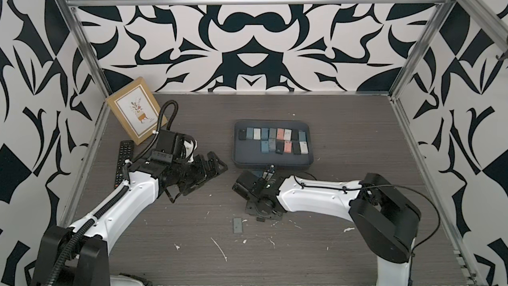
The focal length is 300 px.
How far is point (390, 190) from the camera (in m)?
0.52
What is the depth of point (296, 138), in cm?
108.1
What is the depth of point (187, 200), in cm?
94.0
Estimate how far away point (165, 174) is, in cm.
62.0
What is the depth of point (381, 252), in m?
0.51
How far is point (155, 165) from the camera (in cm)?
66.3
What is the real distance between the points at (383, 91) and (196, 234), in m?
0.96
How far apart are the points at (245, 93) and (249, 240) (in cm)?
59.3
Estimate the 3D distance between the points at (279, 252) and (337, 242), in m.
0.17
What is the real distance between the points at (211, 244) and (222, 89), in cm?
62.6
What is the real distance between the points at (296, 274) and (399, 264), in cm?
37.2
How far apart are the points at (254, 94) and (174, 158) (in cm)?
60.8
